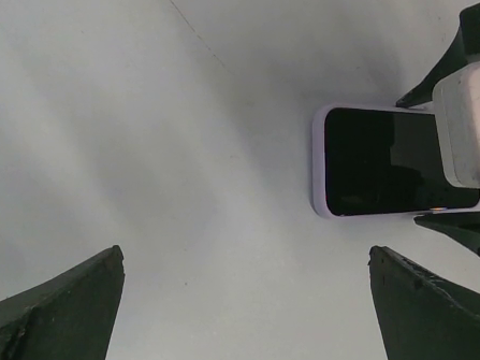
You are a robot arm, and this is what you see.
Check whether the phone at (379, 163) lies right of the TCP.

Yep.

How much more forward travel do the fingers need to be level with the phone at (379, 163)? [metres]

0.12

